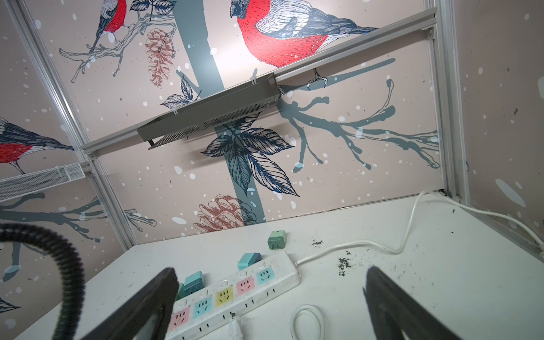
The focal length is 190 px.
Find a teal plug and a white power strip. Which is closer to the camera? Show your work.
Teal plug: at (252, 257), depth ≈ 45.6 cm
White power strip: at (244, 291), depth ≈ 36.4 cm
Comparison: 36.4 < 45.6
Closer: white power strip
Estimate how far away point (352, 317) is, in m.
0.292
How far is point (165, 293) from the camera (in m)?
0.084
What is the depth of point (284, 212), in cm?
68.1
